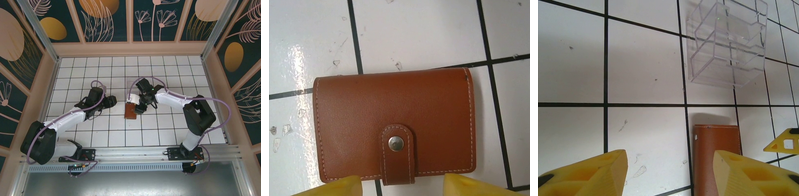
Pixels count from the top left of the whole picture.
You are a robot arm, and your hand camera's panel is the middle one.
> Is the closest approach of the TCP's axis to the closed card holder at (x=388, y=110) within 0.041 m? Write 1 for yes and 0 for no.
1
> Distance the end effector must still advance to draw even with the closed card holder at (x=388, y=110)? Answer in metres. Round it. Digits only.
0.05
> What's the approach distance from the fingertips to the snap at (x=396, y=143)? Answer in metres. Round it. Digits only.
0.03
